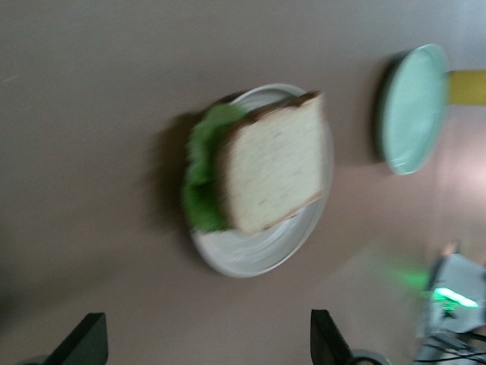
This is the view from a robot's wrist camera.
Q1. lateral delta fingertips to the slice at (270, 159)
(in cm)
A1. Right 4.3cm

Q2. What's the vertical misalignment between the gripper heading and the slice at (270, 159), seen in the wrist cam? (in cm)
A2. Up 7.5cm

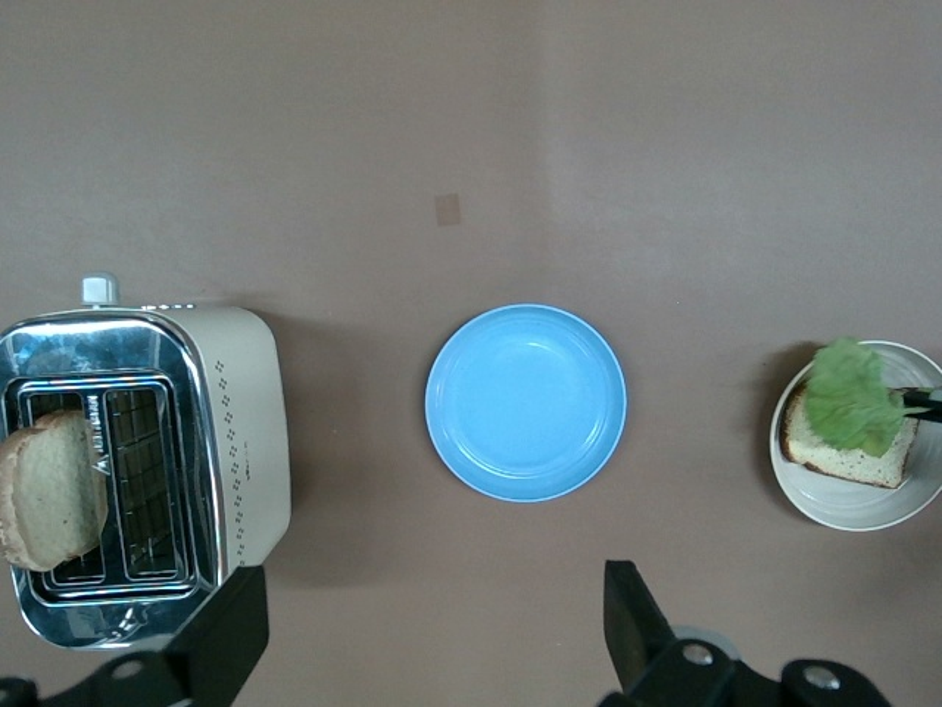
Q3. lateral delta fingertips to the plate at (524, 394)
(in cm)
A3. Right 5.9cm

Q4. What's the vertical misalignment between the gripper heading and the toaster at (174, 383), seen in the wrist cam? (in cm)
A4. Up 2.5cm

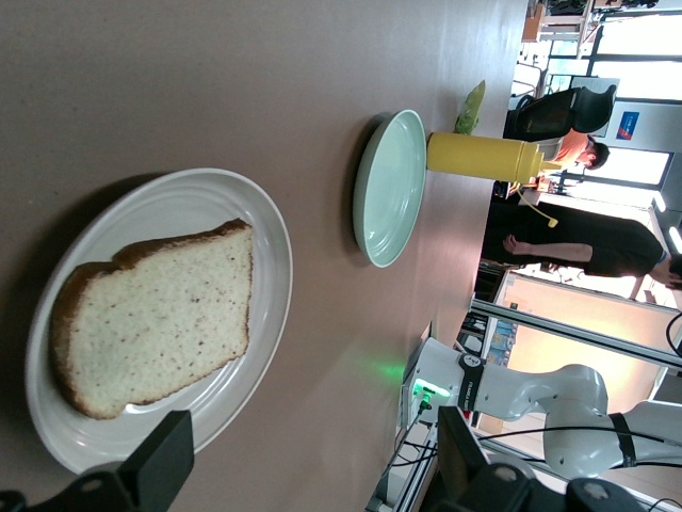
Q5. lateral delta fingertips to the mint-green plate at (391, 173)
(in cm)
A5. Right 7.3cm

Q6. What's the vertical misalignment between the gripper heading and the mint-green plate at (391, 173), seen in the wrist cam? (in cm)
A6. Up 14.4cm

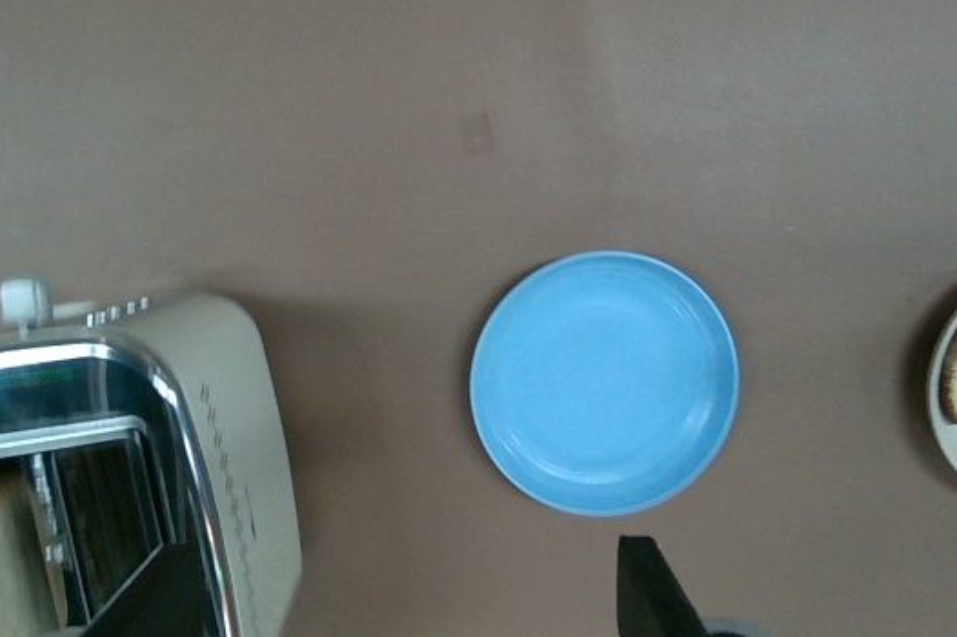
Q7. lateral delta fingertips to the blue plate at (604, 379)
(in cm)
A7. Right 12.0cm

